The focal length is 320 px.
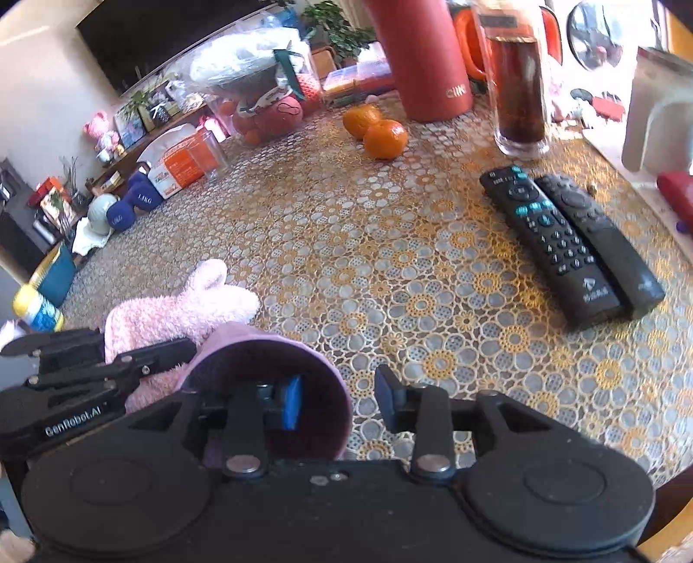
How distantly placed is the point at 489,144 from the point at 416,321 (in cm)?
24.3

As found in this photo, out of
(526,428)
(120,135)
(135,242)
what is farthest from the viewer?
(120,135)

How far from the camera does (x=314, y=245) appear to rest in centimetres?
30.1

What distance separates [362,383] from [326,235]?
154 millimetres

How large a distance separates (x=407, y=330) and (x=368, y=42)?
1741 mm

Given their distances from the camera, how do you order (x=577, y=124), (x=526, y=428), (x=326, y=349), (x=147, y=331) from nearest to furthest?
(x=526, y=428) < (x=147, y=331) < (x=326, y=349) < (x=577, y=124)

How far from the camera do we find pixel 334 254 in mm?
283

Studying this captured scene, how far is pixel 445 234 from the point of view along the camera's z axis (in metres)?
0.253

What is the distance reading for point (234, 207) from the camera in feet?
1.356

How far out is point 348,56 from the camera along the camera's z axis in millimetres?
1333

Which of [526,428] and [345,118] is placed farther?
[345,118]

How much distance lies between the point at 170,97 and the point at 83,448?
2.171 m

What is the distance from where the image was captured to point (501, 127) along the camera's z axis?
0.910ft

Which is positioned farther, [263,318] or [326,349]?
[263,318]

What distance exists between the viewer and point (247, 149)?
0.548m

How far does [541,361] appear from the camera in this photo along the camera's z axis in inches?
6.52

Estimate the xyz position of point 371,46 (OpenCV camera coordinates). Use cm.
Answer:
(15.9, -128.7, 129.1)

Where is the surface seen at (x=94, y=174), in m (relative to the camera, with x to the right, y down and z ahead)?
(-1.879, -0.931, 1.796)

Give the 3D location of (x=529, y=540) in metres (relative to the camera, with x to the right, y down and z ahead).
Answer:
(0.028, 0.036, 0.031)

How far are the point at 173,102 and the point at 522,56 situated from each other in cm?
203.4

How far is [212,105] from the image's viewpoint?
0.495 m

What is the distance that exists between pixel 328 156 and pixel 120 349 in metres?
0.349

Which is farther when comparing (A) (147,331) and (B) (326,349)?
(B) (326,349)
